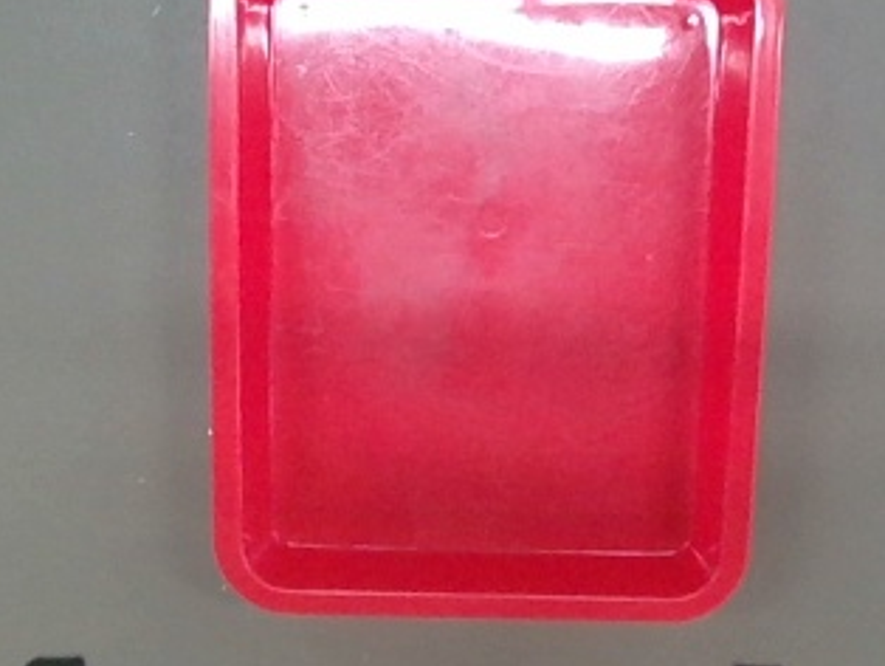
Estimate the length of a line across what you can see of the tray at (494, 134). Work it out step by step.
Real size ~ 26.2 cm
Opposite edges: (215, 264), (764, 276)
Size in the image = sqrt((764 - 215)**2 + (276 - 264)**2) = 549 px
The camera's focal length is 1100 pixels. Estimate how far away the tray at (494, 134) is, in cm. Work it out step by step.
Distance = focal length * real size / size in the image = 1100 * 26.2 / 549 = 52.5 cm
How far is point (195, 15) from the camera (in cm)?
52.8
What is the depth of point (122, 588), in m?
0.57
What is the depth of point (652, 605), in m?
0.54
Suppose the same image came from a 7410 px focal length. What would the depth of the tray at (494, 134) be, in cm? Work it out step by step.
Distance = focal length * real size / size in the image = 7410 * 26.2 / 549 = 353.6 cm
